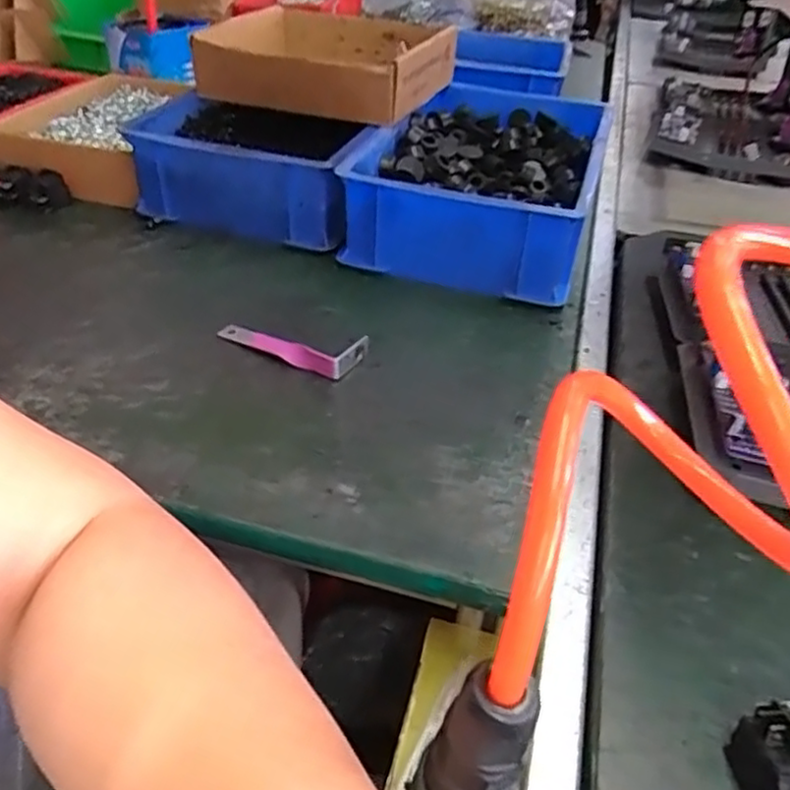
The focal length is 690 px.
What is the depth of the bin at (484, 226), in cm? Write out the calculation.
Edges: (336, 168), (588, 217)
Real span ≈ 24.2 cm
Span in pixels = sqrt((588 - 336)^2 + (217 - 168)^2) = 257 px
Depth = focal length * real span / span in pixels = 690 * 24.2 / 257 = 65.0 cm
